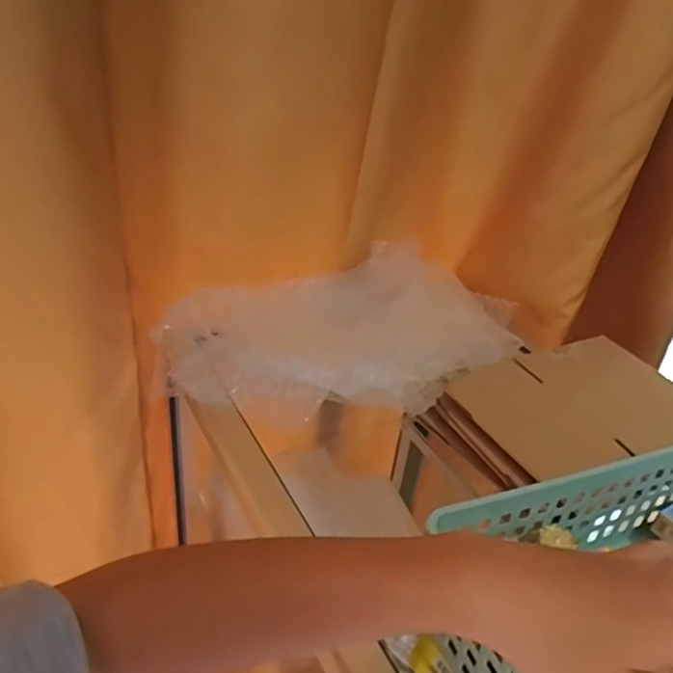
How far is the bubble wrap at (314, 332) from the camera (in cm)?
58.6
